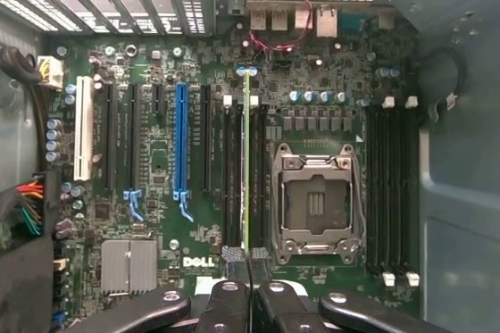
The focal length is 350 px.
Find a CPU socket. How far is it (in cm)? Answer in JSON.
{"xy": [317, 219], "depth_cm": 30.0}
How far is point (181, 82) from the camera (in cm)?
30.6
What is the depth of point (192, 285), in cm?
29.8
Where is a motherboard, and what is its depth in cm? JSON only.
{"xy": [172, 129], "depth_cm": 30.4}
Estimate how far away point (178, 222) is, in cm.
30.0
